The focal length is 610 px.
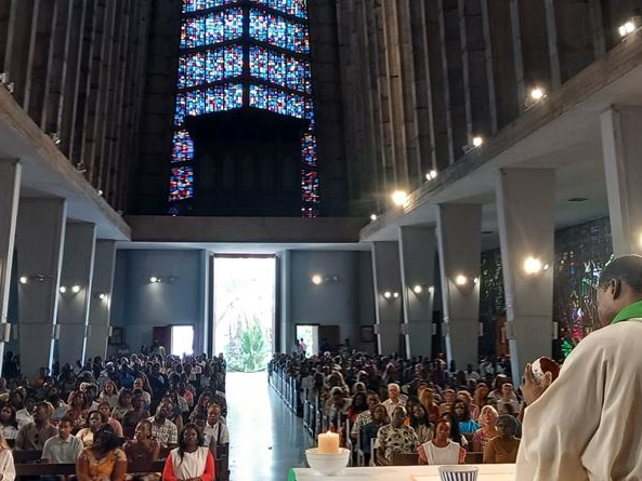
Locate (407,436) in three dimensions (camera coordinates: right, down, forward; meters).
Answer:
(0.88, 1.99, 6.21)

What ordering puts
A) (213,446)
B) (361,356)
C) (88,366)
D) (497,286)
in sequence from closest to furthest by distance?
1. (213,446)
2. (88,366)
3. (361,356)
4. (497,286)

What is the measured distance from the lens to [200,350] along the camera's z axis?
27.7 m

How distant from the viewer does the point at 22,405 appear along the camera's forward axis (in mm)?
8844

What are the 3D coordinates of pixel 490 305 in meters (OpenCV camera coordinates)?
(7.64, 2.92, 27.44)

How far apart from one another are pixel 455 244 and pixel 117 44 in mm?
14717

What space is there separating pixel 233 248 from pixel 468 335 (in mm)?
13315

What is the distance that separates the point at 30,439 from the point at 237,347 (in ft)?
79.2

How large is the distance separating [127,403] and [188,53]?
89.0 ft

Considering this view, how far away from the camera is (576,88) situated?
8633mm

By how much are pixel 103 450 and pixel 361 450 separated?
353cm

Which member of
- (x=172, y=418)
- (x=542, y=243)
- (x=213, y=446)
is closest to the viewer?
(x=213, y=446)

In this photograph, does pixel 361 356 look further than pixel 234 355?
No

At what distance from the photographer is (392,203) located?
2065cm

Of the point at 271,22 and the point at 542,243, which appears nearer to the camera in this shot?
the point at 542,243

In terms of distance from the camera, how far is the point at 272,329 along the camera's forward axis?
3080 cm

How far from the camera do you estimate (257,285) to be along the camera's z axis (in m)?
30.9

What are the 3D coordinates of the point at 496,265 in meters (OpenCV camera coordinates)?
(7.82, 1.11, 27.23)

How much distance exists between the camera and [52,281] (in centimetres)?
1583

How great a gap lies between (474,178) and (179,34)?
77.6ft

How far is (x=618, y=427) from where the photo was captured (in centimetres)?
147

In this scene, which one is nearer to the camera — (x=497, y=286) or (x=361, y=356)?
(x=361, y=356)

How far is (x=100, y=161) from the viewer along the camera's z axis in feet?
68.8
